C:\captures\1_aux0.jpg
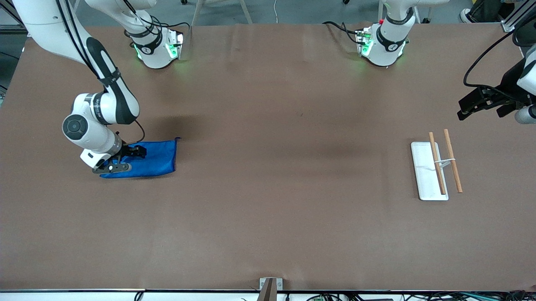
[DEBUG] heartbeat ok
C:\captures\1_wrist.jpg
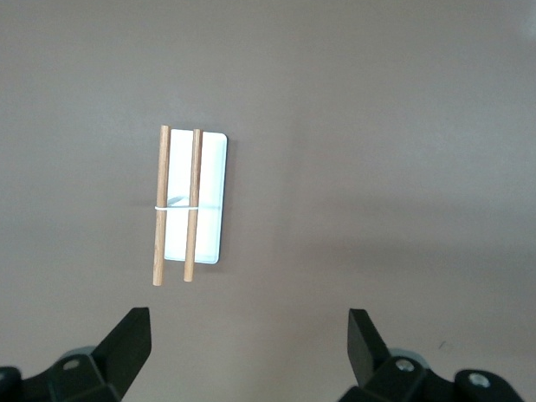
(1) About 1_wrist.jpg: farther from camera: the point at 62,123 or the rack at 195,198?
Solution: point at 62,123
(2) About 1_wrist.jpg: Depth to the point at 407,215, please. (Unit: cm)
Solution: 62.4
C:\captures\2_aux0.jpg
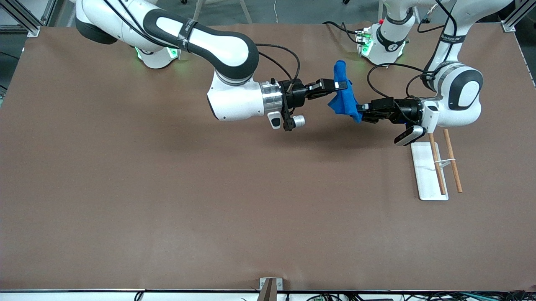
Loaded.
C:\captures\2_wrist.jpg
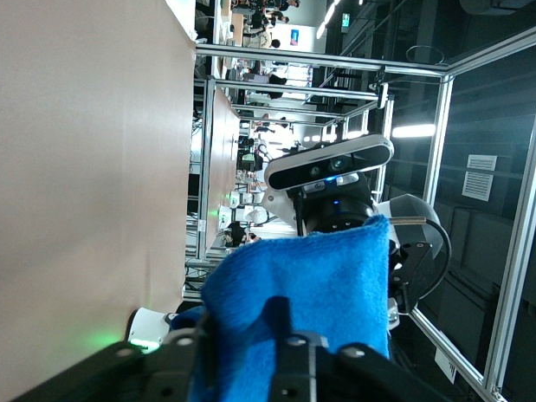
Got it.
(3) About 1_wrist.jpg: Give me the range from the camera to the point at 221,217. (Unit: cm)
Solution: 63.1
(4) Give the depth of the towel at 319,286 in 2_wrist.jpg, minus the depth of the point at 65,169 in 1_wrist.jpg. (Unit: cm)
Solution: -47.9
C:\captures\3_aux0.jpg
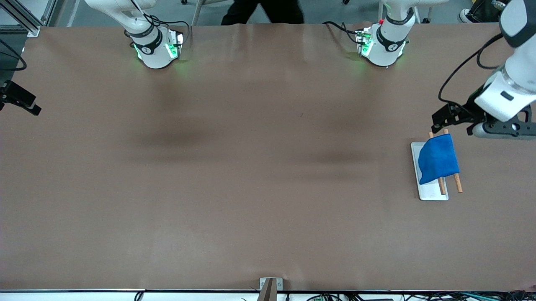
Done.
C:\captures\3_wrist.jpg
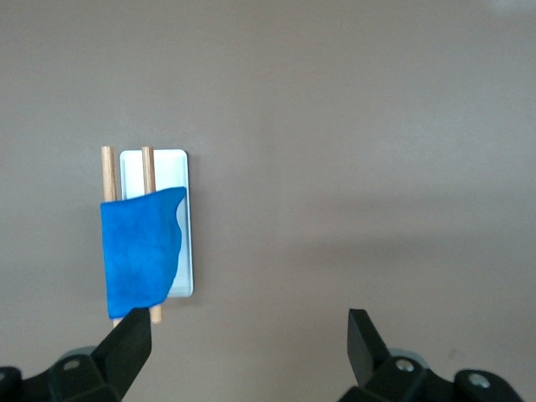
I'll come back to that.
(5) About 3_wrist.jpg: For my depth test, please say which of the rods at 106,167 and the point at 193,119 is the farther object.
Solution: point at 193,119
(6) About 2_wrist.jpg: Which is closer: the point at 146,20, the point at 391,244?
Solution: point at 391,244
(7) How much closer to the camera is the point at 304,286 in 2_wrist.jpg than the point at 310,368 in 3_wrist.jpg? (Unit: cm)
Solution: 43.7
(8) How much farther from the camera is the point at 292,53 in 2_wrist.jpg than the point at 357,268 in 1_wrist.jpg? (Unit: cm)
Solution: 73.5
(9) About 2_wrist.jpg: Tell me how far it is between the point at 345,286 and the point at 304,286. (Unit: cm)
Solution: 2.0
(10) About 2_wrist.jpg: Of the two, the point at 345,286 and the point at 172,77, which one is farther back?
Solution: point at 172,77
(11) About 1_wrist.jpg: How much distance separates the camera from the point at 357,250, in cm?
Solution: 63.3
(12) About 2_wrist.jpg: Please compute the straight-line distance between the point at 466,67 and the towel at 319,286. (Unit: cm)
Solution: 163.5
